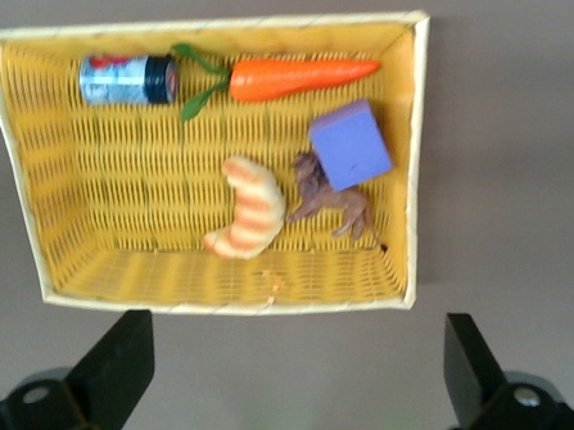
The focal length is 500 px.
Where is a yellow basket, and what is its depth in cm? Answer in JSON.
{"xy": [123, 189], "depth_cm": 53.9}
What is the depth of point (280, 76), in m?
0.468
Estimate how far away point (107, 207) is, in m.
0.546
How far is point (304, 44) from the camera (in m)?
0.464
